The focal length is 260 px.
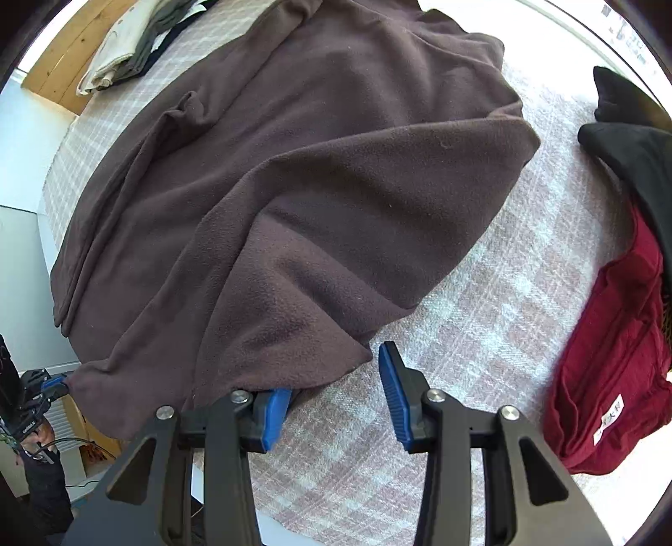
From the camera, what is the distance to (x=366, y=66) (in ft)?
0.490

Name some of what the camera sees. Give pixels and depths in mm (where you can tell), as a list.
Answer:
- red garment (608, 370)
- checked tablecloth (482, 318): 163 mm

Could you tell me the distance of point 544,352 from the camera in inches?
5.83

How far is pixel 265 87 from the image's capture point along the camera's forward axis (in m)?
0.174

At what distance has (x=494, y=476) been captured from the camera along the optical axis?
0.163 feet

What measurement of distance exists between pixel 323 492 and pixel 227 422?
0.174 meters

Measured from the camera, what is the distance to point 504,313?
0.160 meters

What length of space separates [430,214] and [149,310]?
0.644ft

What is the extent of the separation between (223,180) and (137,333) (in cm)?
13.4

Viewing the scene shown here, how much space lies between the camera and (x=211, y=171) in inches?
6.71

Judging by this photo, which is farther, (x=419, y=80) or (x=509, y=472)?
(x=419, y=80)

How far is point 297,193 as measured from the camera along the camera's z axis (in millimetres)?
142

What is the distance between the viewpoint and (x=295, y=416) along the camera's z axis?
18.0 centimetres

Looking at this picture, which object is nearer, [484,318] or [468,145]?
[468,145]

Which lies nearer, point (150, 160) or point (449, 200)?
point (449, 200)

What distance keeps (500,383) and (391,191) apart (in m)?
0.156

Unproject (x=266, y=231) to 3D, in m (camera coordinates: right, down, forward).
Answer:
(-0.038, -0.027, 0.134)

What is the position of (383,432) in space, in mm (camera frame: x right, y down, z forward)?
(33, 112, 167)
